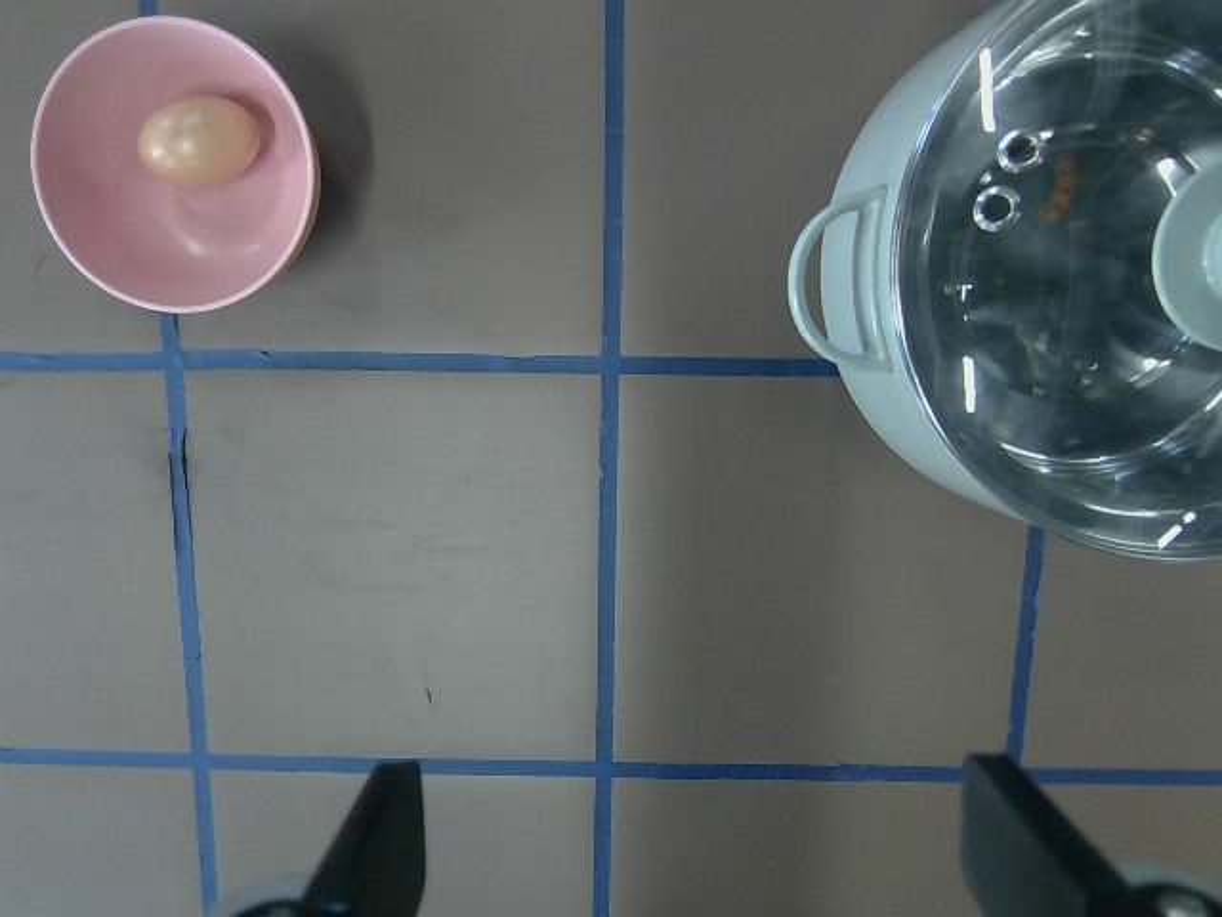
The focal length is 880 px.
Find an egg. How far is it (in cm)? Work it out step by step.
Position in the image: (199, 138)
Opposite edges: (138, 142), (262, 142)
Size in pixels = 262 - 138 = 124 px
Actual size ≈ 5.9 cm
Depth = focal length × actual size / size in pixels = 880 × 5.9 / 124 = 41.9 cm
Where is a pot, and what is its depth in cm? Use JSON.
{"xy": [858, 287], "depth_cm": 36.2}
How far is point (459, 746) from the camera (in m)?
0.52
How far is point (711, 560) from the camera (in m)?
0.50
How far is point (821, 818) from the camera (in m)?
0.53
